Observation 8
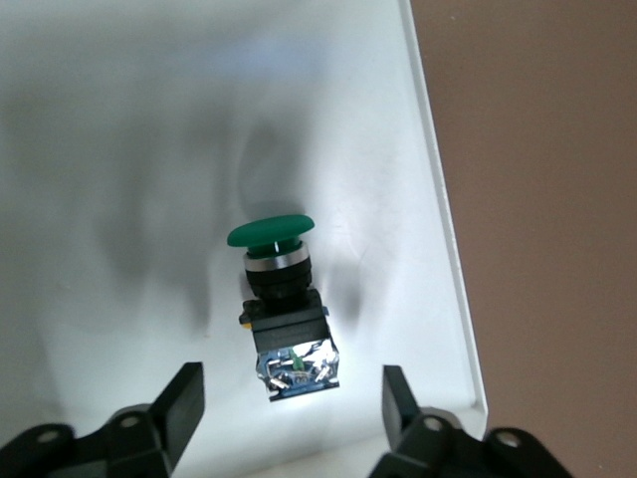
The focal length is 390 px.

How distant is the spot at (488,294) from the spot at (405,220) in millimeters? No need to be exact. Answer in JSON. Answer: {"result_mm": 107}
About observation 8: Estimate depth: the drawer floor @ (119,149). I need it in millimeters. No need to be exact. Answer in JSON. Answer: {"result_mm": 184}
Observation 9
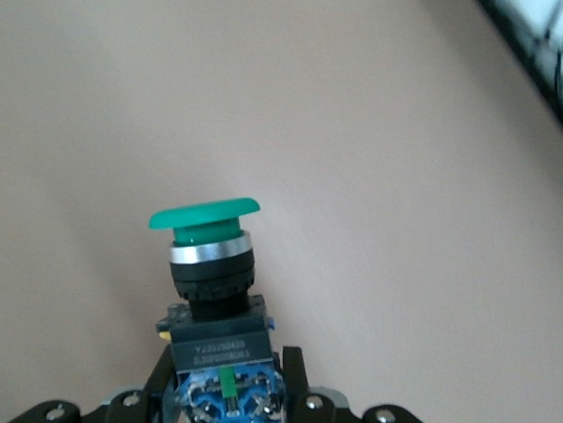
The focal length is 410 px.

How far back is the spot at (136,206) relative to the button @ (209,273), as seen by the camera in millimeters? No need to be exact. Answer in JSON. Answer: {"result_mm": 169}
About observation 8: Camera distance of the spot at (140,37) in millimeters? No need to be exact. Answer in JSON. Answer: {"result_mm": 178}
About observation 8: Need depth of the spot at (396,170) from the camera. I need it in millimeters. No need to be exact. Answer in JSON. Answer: {"result_mm": 204}
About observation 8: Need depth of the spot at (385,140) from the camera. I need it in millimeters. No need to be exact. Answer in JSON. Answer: {"result_mm": 201}
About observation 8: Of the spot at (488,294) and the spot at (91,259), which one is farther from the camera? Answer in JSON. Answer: {"result": "spot at (488,294)"}
